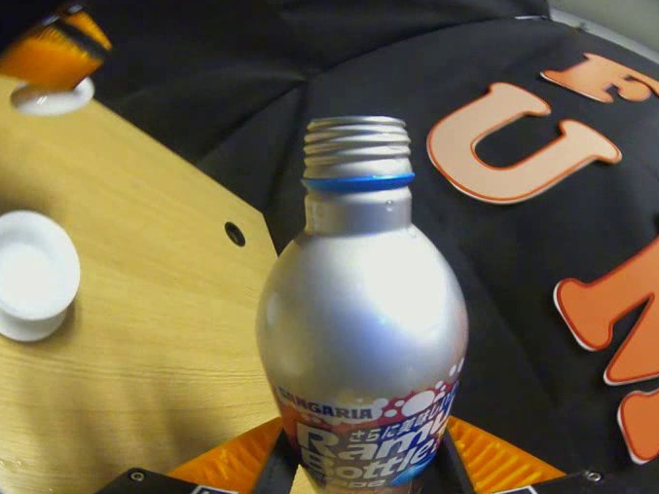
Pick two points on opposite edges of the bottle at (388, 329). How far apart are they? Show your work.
Actual size ≈ 5.9 cm
Endpoints: (262, 295), (465, 350)
Apparent size = √((465 - 262)² + (350 - 295)²) = 210 px
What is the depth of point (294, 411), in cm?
8.5
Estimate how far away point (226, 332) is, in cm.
35.7
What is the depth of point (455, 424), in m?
0.13
